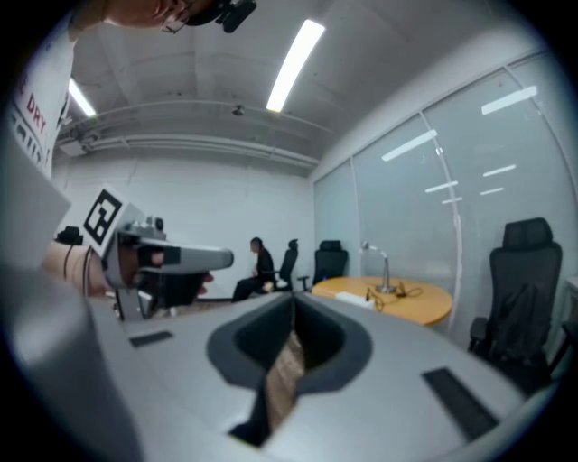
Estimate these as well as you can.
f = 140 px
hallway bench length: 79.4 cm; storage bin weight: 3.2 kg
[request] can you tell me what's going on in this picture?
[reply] it's a fisheye view of a white-walled office with a gripper's jaws in front, someone holding a similar-looking device on the left, a person sitting in the back, and a round table with black chairs by frosted glass panels.
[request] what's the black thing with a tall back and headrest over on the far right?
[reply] an office chair
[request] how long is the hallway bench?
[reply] the hallway bench is 79.4 cm long.
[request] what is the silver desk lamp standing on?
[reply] the desk lamp is on the round wooden table.
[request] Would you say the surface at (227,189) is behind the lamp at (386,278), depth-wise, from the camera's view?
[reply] yes
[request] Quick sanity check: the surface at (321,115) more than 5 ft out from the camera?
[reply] yes
